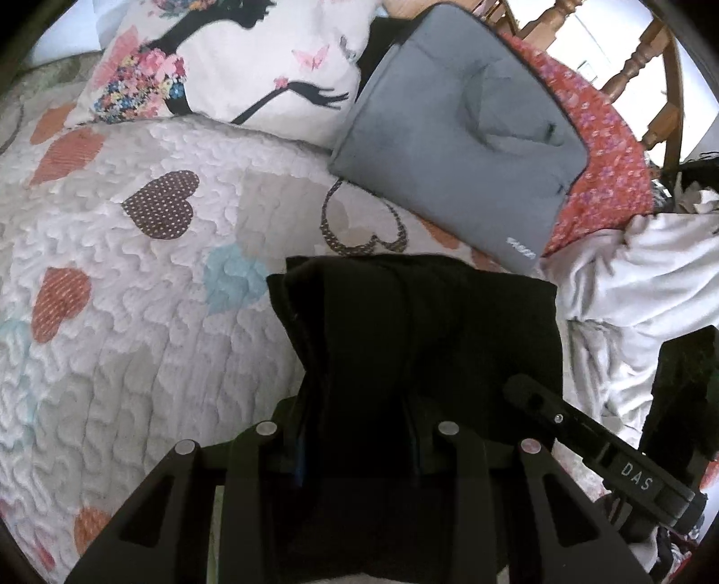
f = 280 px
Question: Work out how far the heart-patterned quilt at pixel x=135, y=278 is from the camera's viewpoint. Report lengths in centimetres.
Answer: The heart-patterned quilt at pixel x=135, y=278 sits about 14.7 cm away.

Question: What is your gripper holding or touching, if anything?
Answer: Your gripper has a piece of black fabric between its fingers.

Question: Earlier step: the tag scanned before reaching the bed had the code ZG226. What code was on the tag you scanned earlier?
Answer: It was ZG226.

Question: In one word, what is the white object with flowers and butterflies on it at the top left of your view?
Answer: Pillow

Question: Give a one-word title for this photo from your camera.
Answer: Bedding

